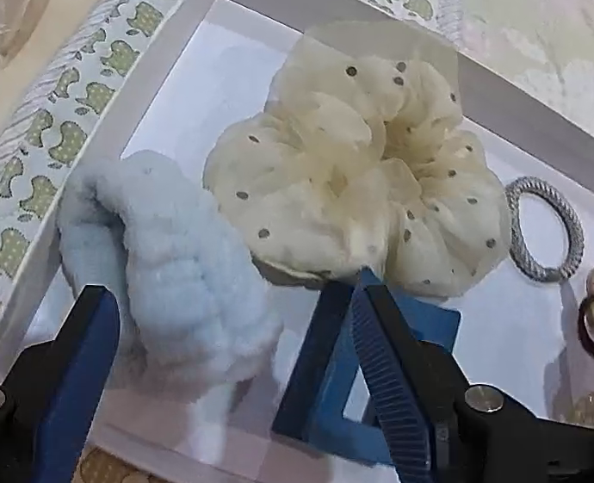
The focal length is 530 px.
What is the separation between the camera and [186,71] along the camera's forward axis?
0.225 metres

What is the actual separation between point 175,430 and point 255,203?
8.8 cm

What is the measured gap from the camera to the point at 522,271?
250 mm

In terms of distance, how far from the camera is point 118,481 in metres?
0.171

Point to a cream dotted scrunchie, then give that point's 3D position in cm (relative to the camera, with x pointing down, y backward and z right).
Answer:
[349, 169], at (-2.7, -19.9, 2.0)

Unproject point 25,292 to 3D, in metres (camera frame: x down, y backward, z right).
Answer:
(0.019, -0.155, -0.087)

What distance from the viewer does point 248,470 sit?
7.26 inches

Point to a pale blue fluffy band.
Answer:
(170,271)

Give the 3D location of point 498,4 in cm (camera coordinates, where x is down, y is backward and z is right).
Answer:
(-15.5, -31.8, 14.3)

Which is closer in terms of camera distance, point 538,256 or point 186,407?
point 186,407

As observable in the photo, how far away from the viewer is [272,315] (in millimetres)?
172

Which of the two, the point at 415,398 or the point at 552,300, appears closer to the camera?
the point at 415,398

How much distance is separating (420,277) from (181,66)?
0.138 meters

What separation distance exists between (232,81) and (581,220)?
0.212 meters

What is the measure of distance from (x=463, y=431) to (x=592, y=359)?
0.221 m

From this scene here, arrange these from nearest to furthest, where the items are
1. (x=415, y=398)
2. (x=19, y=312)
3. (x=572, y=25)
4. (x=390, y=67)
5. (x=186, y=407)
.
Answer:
1. (x=415, y=398)
2. (x=19, y=312)
3. (x=186, y=407)
4. (x=390, y=67)
5. (x=572, y=25)

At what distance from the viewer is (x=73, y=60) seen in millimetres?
210

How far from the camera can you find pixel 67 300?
0.591 feet

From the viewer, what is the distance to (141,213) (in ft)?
0.483
